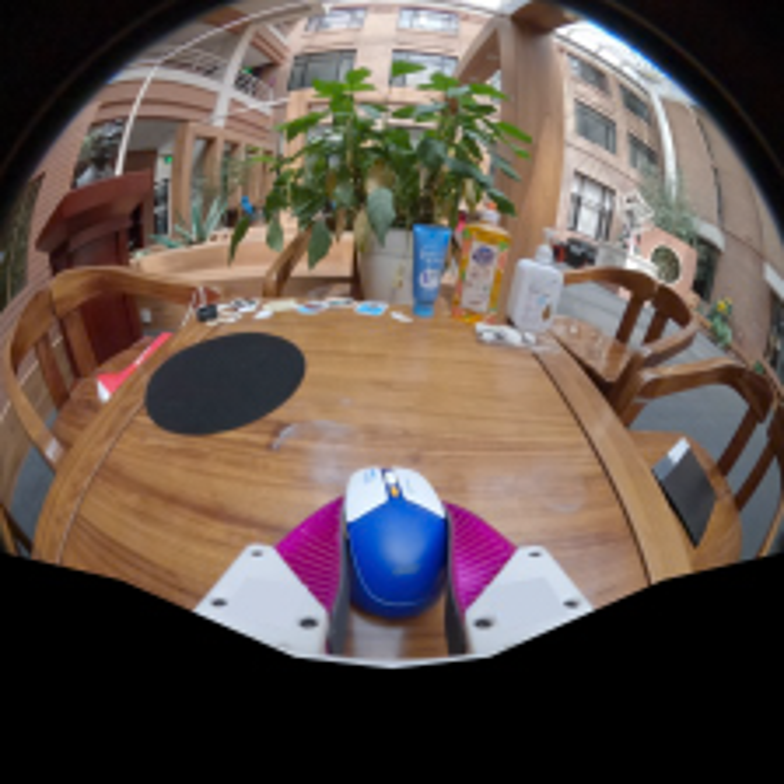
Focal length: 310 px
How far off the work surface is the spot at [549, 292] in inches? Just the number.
3.2
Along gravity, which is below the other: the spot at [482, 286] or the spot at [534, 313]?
spot at [534, 313]
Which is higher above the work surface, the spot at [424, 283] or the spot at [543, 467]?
spot at [424, 283]
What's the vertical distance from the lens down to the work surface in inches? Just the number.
7.8
